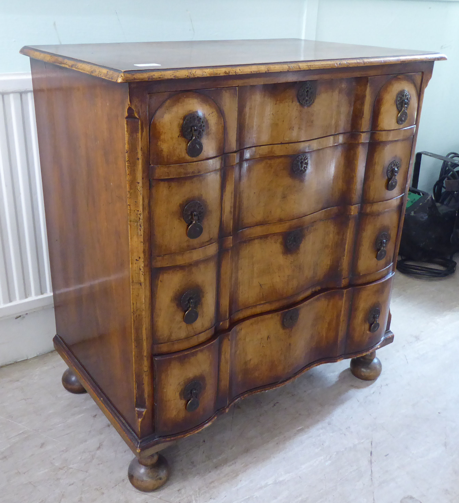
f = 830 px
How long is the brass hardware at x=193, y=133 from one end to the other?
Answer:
0.08 metres
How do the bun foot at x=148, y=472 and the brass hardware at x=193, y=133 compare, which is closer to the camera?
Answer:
the brass hardware
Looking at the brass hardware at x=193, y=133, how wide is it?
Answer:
0.04 metres
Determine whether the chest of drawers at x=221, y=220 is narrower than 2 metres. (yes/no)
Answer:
yes
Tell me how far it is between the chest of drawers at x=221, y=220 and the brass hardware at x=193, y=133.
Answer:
0.21 metres
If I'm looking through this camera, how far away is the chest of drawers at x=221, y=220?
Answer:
1.63 metres
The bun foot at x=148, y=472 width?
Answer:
0.09 metres
